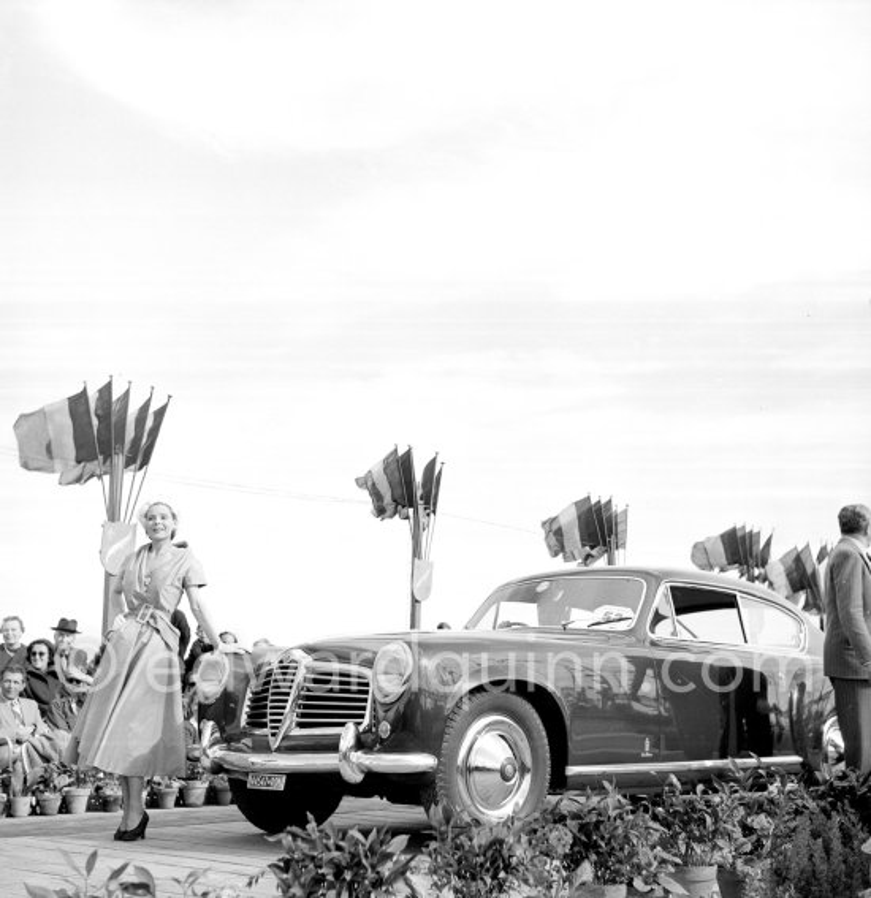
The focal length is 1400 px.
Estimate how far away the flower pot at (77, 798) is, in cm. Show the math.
Edges: (76, 786), (76, 815)
Actual size: about 21.2 cm
Apparent size = 815 - 786 = 29 px
Depth = focal length * actual size / apparent size = 1400 * 21.2 / 29 = 1023.4 cm
